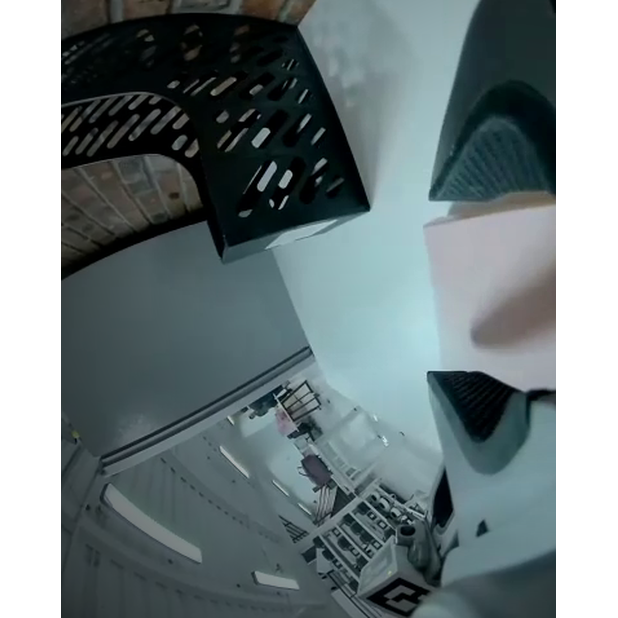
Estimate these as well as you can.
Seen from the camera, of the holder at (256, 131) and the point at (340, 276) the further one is the point at (340, 276).
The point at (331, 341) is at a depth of 36cm.
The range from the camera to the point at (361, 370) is 31cm.
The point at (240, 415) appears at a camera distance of 425cm.
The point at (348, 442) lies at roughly 257cm from the camera.
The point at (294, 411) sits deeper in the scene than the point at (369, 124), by 411cm.
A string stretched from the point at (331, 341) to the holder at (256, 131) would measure 32cm.
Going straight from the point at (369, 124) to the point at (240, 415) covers 516cm.
